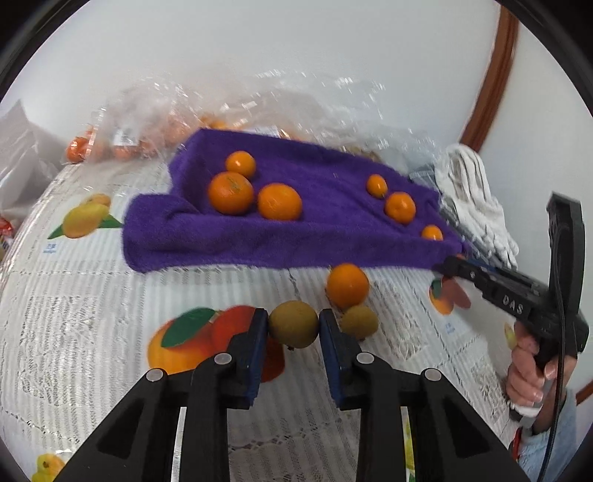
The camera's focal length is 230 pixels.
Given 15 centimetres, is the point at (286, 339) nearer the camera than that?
Yes.
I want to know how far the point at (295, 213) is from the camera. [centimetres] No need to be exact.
20 centimetres.
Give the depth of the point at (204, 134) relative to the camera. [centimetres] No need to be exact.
25 centimetres.
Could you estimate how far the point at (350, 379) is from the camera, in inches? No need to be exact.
3 inches.
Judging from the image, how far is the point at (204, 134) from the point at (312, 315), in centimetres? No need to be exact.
27 centimetres.
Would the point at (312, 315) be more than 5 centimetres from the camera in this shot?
Yes.
